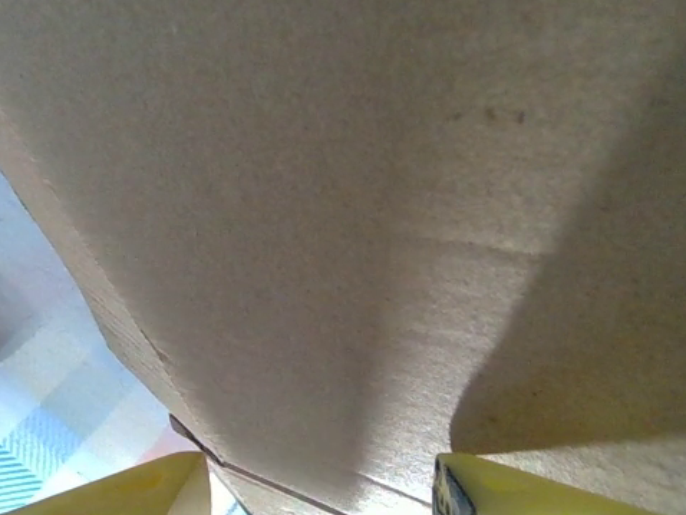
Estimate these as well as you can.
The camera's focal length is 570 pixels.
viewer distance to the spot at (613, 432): 74 millimetres
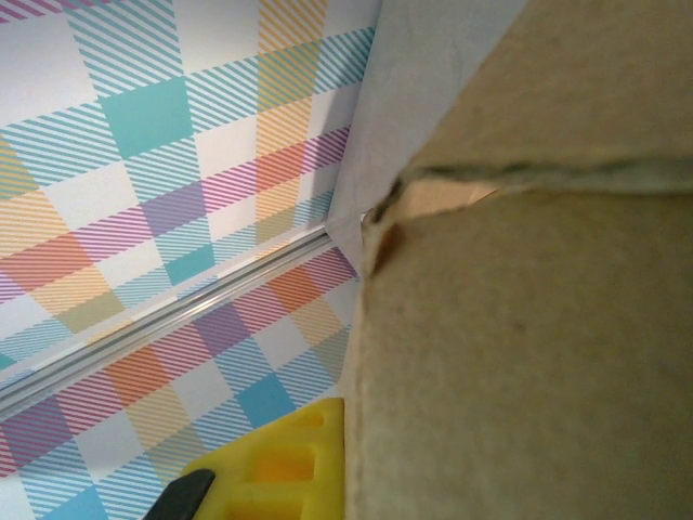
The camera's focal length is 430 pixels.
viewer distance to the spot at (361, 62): 591 millimetres
